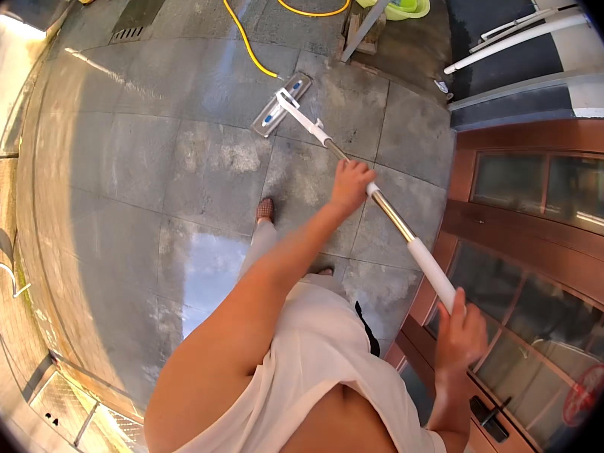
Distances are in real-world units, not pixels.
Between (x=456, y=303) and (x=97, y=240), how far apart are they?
1931 mm

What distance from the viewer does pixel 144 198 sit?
3.941 ft

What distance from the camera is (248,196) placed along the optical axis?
4.178ft

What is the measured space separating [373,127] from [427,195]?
22.61 inches

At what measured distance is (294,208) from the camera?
1.303 meters

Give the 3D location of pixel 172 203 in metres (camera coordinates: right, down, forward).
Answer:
(-0.782, -0.131, 1.245)

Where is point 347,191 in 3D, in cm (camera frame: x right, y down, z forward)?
(9.6, -7.2, 47.8)

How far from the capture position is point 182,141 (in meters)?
1.173

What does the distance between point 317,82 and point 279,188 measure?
2.214ft

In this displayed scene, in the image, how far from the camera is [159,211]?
1242mm

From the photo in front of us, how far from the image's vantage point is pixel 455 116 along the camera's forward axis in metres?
1.209

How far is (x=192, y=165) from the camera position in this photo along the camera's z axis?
120.2 cm

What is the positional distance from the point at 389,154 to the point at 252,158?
2.689ft

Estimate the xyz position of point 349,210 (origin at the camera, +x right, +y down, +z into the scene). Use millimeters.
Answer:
(100, -33, 480)

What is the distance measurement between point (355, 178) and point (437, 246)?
4.186 feet

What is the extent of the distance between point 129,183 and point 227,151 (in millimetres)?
705

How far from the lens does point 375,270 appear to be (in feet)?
4.751

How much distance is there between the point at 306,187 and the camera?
4.263 ft
